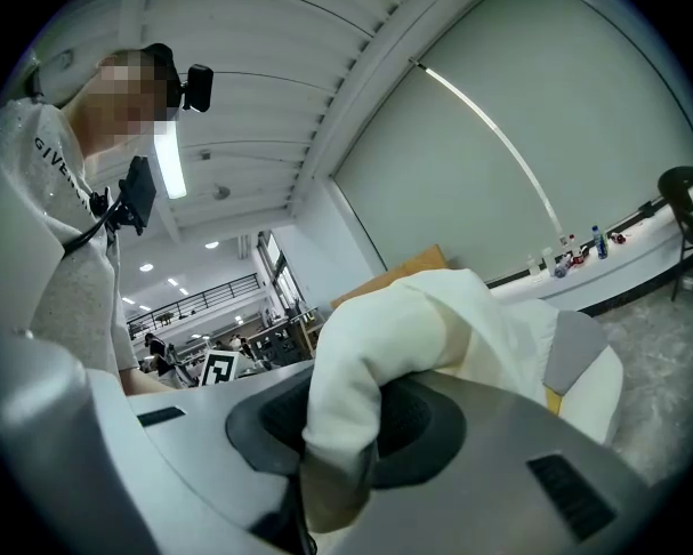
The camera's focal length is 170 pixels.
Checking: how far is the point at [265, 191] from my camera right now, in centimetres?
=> The range from the camera to the point at [265, 191] is 248 cm.
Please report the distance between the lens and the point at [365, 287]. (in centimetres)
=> From the lens, the point at [365, 287] is about 228 cm away.
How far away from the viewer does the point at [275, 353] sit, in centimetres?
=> Along the camera's viewing axis, the point at [275, 353] is 286 cm out.
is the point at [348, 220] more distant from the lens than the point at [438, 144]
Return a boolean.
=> true
